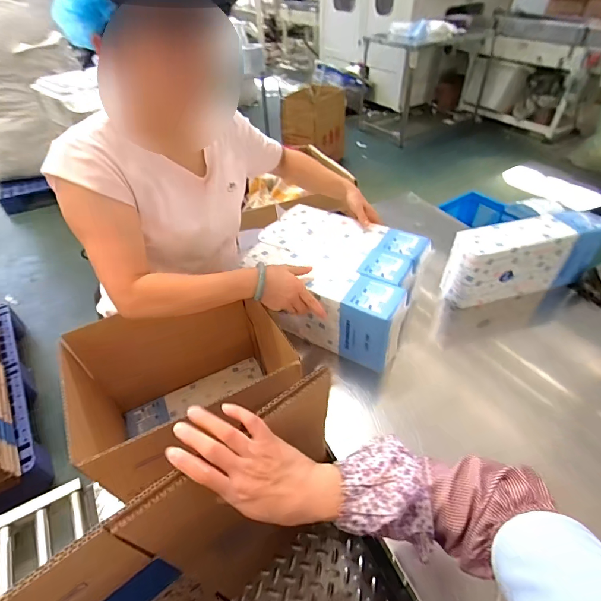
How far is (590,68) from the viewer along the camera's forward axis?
1.590 m

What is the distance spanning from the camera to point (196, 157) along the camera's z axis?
64.5cm

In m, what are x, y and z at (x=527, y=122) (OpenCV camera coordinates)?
(1.377, -1.082, 2.161)

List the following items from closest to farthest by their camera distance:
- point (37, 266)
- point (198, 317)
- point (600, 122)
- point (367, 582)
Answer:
point (367, 582), point (198, 317), point (600, 122), point (37, 266)

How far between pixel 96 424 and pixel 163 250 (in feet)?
1.040

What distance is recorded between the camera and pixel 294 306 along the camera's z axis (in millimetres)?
645

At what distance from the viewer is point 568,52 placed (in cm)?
171.6

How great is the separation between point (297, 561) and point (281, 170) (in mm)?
884

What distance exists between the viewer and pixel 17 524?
2.764 ft

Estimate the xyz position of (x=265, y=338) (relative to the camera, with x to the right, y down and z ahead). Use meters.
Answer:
(-0.081, 0.087, 0.819)

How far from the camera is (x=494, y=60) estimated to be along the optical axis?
2.195 meters

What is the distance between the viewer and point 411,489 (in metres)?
0.334

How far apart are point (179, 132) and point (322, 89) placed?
2.293m

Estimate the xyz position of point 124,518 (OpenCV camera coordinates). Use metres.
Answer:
(-0.156, 0.193, 0.316)

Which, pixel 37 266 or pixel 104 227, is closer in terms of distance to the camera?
pixel 104 227

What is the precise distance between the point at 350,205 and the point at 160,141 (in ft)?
1.304

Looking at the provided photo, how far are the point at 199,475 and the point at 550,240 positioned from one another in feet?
2.387

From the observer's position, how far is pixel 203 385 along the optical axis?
890mm

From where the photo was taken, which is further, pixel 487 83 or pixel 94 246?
pixel 487 83

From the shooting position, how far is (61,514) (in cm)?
86.4

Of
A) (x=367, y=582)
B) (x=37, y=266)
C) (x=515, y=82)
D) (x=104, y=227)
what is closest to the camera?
(x=104, y=227)

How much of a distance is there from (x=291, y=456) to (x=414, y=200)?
109.6 centimetres

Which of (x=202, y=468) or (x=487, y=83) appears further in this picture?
(x=487, y=83)
